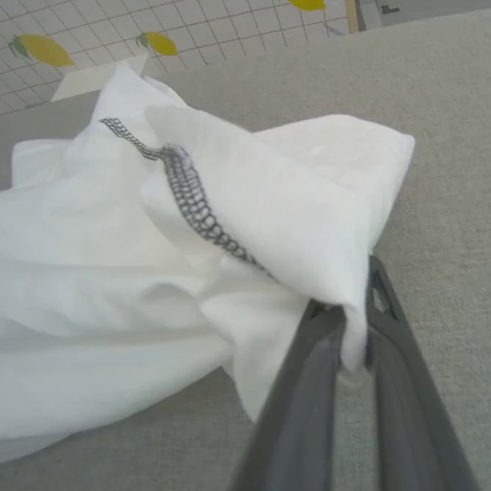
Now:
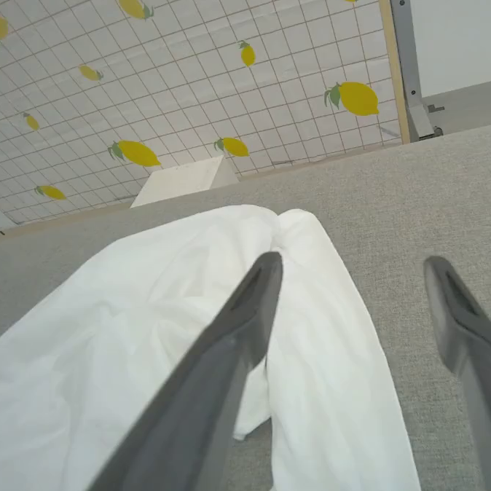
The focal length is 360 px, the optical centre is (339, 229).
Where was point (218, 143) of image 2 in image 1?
[140, 39]
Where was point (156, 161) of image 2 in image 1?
[69, 60]
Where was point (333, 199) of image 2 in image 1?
[260, 92]
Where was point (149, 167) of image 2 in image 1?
[61, 67]
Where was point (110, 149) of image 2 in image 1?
[11, 45]
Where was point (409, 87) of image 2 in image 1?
out of view
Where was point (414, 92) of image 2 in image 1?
out of view
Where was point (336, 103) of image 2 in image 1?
out of view
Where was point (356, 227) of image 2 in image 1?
[284, 122]
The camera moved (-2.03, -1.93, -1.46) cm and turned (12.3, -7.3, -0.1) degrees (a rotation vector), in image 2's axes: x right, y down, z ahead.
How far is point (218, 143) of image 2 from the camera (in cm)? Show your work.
Match in image 1: (140, 39)
Lens distortion: small
Without the rotation = (140, 39) rotated by (-12.3, 7.3, 0.1) degrees = (209, 136)
Shift in x = 209 − 218 = -9 px, too small to triangulate
Depth by eye ≈ 90.7 cm
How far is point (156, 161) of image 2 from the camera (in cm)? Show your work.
Match in image 1: (69, 60)
Lens distortion: too large to triangulate
Depth by eye ≈ 95.1 cm
